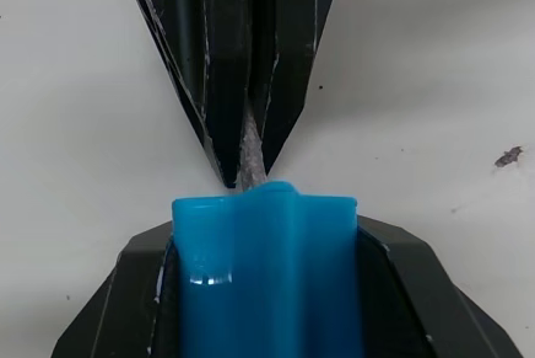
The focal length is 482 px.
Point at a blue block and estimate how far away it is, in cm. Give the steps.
Position in the image: (268, 278)
Edges: (182, 285), (355, 274)
Size in pixels = sqrt((355 - 182)^2 + (285 - 274)^2) = 173 px
Real size ≈ 2.9 cm
Depth = focal length * real size / size in pixels = 482 * 2.9 / 173 = 8.1 cm
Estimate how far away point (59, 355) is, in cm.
6.3
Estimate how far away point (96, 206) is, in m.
0.10
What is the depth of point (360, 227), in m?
0.08
